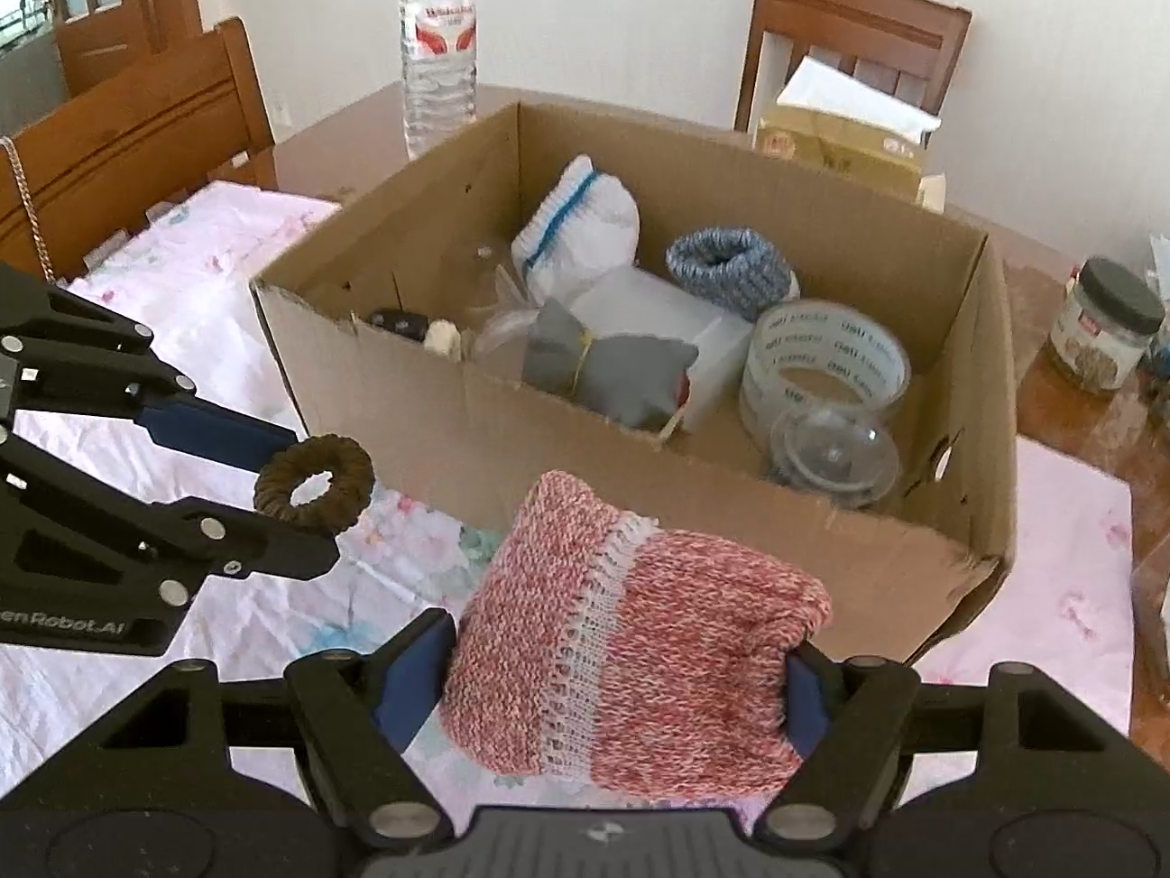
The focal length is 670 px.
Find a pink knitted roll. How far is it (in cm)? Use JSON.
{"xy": [638, 644], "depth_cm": 12.0}
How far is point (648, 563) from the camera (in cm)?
12.7
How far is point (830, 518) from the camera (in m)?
0.182
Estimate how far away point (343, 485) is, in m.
0.191
